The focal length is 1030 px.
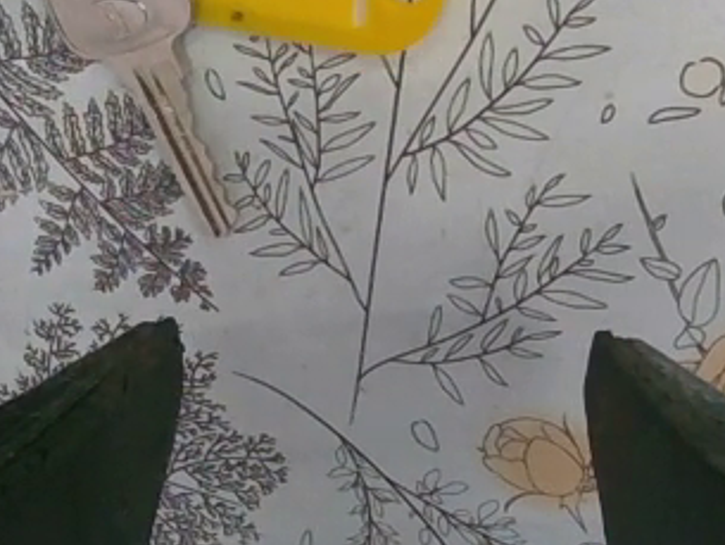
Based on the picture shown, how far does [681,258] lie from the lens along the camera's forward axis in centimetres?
15.5

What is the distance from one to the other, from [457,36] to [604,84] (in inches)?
0.87

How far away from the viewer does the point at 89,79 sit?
0.531 ft

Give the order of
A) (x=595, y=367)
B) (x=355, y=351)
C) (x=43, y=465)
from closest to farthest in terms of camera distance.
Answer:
(x=43, y=465) < (x=595, y=367) < (x=355, y=351)

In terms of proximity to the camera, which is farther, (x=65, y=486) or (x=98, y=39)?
(x=98, y=39)

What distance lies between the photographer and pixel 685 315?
16.0 cm

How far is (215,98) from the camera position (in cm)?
15.9

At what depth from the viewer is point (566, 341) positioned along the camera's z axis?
167 millimetres

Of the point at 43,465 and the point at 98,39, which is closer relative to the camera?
the point at 43,465

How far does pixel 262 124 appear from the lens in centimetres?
15.9

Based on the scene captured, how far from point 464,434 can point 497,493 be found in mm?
14

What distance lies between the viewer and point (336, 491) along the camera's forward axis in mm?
194

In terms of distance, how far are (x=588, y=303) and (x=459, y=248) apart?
2.2cm

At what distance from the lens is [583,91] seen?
0.145 meters

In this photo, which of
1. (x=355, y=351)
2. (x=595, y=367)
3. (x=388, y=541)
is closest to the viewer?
(x=595, y=367)

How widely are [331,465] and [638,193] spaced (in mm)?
77

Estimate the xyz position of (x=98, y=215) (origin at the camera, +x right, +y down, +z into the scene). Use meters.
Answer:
(-0.045, -0.010, 0.174)

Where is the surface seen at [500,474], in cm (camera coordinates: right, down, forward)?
(2.5, 3.6, 18.4)

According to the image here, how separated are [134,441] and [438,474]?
7.2 centimetres

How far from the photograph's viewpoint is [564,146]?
0.492ft

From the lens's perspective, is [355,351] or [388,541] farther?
[388,541]

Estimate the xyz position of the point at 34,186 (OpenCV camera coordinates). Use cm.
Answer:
(-5.6, -1.5, 17.4)
